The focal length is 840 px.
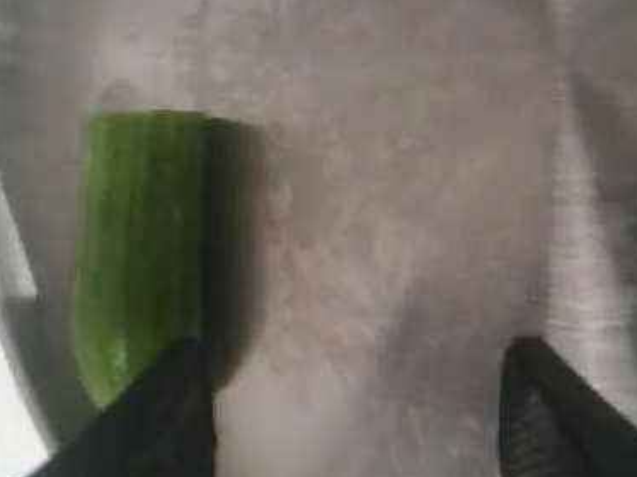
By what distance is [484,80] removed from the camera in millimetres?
165

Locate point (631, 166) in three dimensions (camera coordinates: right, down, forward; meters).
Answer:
(0.059, -0.014, 0.156)

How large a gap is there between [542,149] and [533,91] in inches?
0.46

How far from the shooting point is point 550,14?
162mm

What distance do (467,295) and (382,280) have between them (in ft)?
0.06

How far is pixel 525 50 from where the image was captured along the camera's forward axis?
163 mm

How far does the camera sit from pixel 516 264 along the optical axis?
164 mm

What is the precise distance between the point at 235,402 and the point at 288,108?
6.4cm

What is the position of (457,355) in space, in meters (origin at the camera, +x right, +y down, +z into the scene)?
(0.028, 0.023, 0.168)

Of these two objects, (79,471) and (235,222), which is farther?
(235,222)

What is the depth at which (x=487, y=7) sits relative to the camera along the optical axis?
0.545ft

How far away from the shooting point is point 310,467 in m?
0.18

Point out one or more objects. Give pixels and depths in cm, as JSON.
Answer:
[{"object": "vegetable", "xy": [140, 251], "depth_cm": 16.4}]

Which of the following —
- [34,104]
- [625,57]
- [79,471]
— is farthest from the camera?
[34,104]

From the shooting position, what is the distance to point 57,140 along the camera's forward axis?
0.673 feet

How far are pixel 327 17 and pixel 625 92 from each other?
63mm

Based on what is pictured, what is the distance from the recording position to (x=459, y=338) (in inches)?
6.60

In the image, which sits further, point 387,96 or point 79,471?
point 387,96
